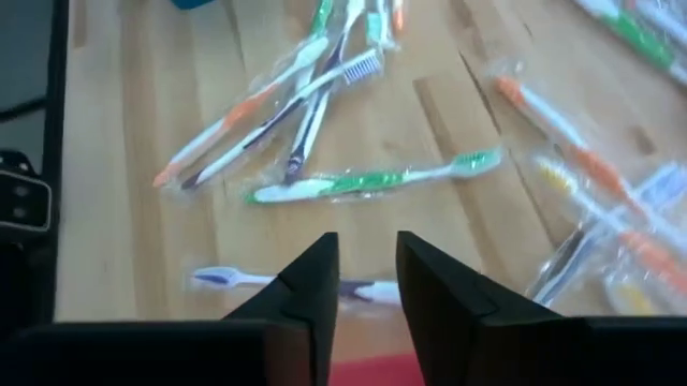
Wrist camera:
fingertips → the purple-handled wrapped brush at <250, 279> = 0.160 m
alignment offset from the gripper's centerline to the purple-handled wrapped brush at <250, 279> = left: 0.074 m / down: 0.088 m
